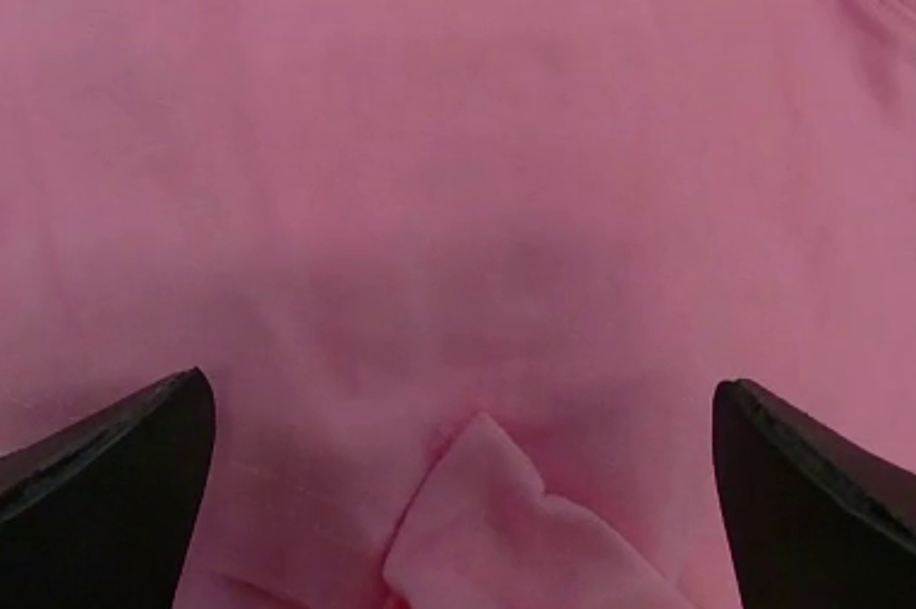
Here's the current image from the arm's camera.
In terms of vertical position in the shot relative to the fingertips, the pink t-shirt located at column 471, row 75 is further up.
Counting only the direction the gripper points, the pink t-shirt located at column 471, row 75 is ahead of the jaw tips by 3 in.
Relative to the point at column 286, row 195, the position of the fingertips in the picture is lower.
